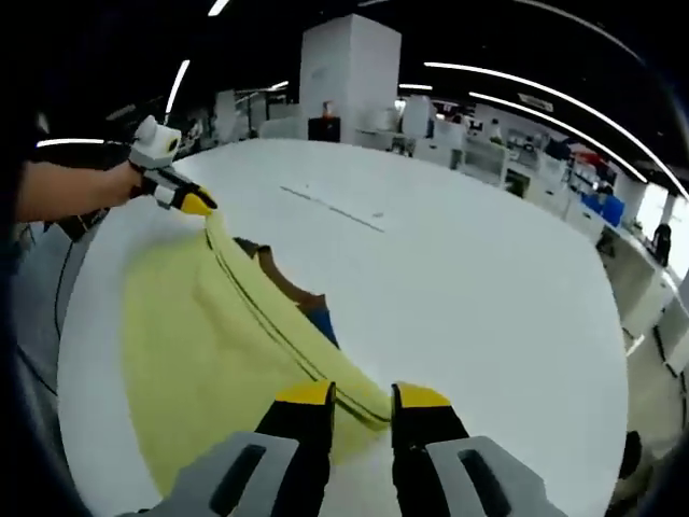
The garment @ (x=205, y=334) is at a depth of 6.3 in.
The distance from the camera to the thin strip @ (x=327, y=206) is 15.0 in.
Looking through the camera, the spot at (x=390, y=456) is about 4.2 in away.
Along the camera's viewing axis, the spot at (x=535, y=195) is 54.8 in out.
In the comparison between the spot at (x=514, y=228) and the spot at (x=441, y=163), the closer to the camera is the spot at (x=514, y=228).
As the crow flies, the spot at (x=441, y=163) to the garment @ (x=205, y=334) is 89.6 in.
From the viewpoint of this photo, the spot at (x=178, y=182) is 9.7 in away.
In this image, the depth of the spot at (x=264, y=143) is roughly 46.0 in.
